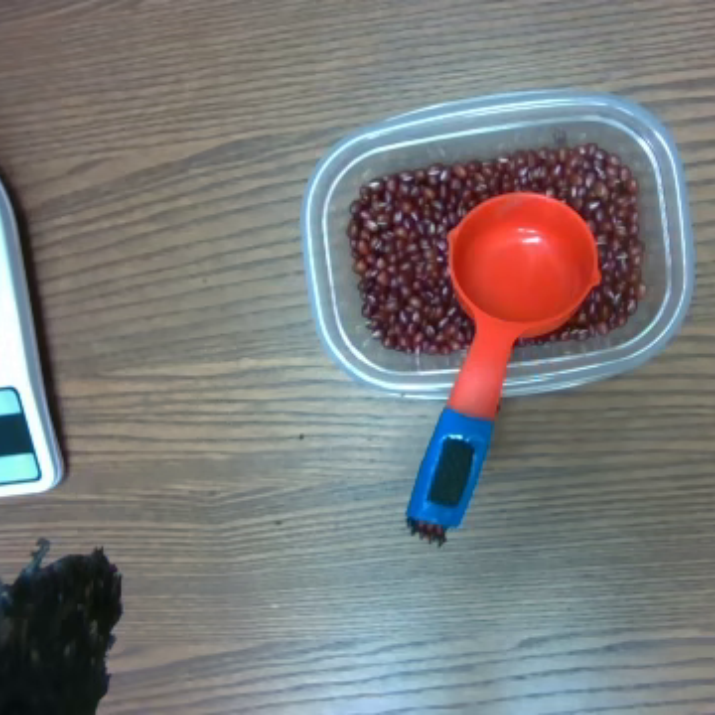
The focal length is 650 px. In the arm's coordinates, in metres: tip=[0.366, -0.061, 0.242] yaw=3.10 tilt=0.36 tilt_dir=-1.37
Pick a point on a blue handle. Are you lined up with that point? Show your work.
Blue handle: pixel (449, 473)
Spot straight below the gripper: (477, 408)
Gap right in the image ≈ -0.010 m
Gap up in the image ≈ -0.024 m
Image right, in the arm's axes = (cos(yaw), sin(yaw)) = (cos(3.10), sin(3.10)) = (-0.999, 0.042)
Image up, in the arm's axes = (-sin(yaw), cos(yaw)) = (-0.042, -0.999)
Move = gap right × image right + gap up × image up = -0.010 × (-0.999, 0.042) + (-0.024) × (-0.042, -0.999) = (0.011, 0.024) m
Goal = tip + move = (0.366, -0.061) + (0.011, 0.024) = (0.377, -0.037) m
Length of the move = √(0.011² + 0.024²) = 0.026 m
Lined up (within 0.02 m)? 0.026 ≥ 0.02, so no
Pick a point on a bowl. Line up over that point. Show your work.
Bowl: pixel (471, 130)
Spot straight below the gripper: (477, 408)
Gap right in the image ≈ -0.005 m
Gap up in the image ≈ 0.115 m
Image right, in the arm's axes = (cos(yaw), sin(yaw)) = (cos(3.10), sin(3.10)) = (-0.999, 0.042)
Image up, in the arm's axes = (-sin(yaw), cos(yaw)) = (-0.042, -0.999)
Move = gap right × image right + gap up × image up = -0.005 × (-0.999, 0.042) + 0.115 × (-0.042, -0.999) = (0.000, -0.115) m
Goal = tip + move = (0.366, -0.061) + (0.000, -0.115) = (0.366, -0.176) m
Length of the move = √(0.000² + (-0.115)²) = 0.115 m
Lined up already (within 0.02 m)? 0.115 ≥ 0.02, so no
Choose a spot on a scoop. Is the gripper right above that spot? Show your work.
Scoop: pixel (525, 249)
Spot straight below the gripper: (477, 408)
Gap right in the image ≈ 0.019 m
Gap up in the image ≈ 0.067 m
Image right, in the arm's axes = (cos(yaw), sin(yaw)) = (cos(3.10), sin(3.10)) = (-0.999, 0.042)
Image up, in the arm's axes = (-sin(yaw), cos(yaw)) = (-0.042, -0.999)
Move = gap right × image right + gap up × image up = 0.019 × (-0.999, 0.042) + 0.067 × (-0.042, -0.999) = (-0.022, -0.066) m
Goal = tip + move = (0.366, -0.061) + (-0.022, -0.066) = (0.344, -0.127) m
Length of the move = √((-0.022)² + (-0.066)²) = 0.070 m
Lined up (within 0.02 m)? 0.070 ≥ 0.02, so no
